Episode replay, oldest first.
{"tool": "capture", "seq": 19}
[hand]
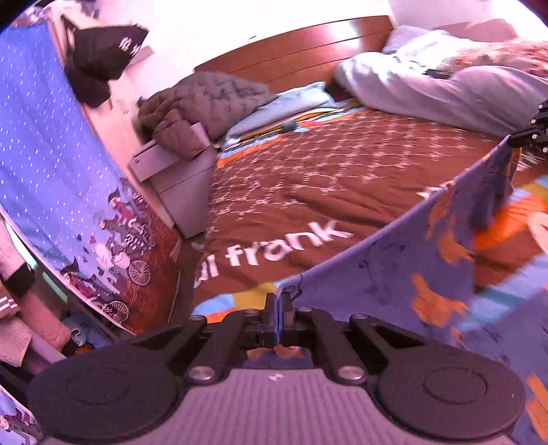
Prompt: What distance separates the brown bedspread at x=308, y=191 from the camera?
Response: about 22.3 inches

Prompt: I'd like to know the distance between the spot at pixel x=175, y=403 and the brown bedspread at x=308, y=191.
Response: about 21.6 inches

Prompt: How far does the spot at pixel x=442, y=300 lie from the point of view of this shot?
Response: about 9.4 inches

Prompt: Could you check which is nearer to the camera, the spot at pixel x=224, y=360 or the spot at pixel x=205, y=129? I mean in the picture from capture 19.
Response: the spot at pixel x=224, y=360

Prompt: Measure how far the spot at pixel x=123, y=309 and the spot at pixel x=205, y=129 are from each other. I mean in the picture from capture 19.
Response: about 33.9 inches

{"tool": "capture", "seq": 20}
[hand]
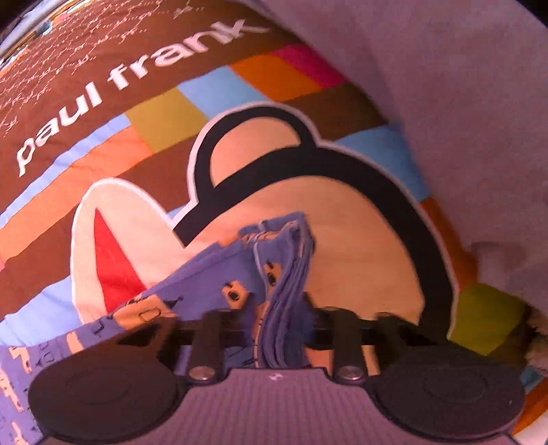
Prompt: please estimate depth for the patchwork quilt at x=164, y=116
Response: about 8.7 inches

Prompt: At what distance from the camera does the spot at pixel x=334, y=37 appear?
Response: about 6.8 inches

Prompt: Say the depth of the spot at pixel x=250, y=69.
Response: about 9.2 inches

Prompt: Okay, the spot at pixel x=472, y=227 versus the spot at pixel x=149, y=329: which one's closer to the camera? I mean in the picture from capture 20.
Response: the spot at pixel x=149, y=329

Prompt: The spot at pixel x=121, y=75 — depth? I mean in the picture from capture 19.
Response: about 46.5 inches

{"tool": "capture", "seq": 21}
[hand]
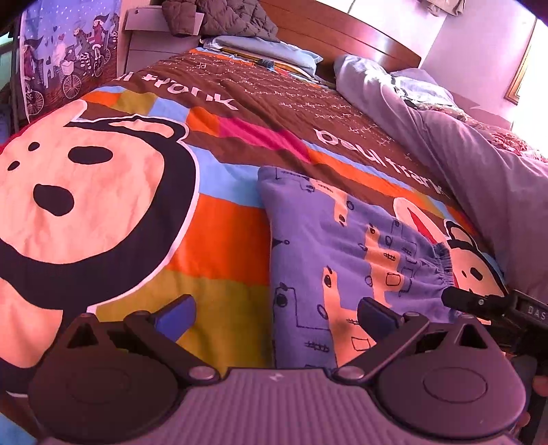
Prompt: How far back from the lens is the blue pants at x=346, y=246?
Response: about 8.1 inches

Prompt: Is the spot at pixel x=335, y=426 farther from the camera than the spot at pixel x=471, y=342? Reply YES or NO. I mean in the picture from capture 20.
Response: NO

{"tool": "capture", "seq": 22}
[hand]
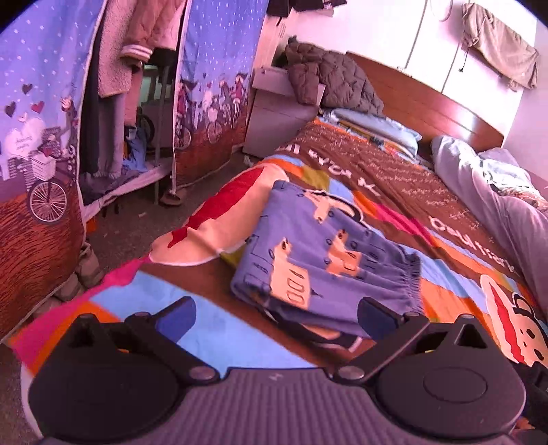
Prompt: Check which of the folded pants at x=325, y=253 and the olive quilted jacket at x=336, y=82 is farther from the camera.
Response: the olive quilted jacket

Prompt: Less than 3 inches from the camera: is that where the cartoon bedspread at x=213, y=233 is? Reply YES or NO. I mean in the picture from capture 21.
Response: NO

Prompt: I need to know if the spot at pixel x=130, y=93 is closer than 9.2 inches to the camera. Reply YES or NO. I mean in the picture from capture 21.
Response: NO

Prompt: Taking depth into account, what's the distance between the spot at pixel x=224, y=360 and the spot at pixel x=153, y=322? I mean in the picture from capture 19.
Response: about 34.3 inches

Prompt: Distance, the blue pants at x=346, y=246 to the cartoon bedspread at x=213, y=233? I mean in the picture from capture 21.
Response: about 4.3 inches

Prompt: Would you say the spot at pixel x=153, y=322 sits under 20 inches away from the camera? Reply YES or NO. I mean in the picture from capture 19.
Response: NO

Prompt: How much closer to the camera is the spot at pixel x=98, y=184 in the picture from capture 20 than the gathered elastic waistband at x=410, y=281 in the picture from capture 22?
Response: 2.7 inches

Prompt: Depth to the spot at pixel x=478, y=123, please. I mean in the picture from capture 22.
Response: about 54.4 inches

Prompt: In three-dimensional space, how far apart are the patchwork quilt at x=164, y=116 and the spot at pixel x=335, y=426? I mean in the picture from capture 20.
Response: about 10.7 inches

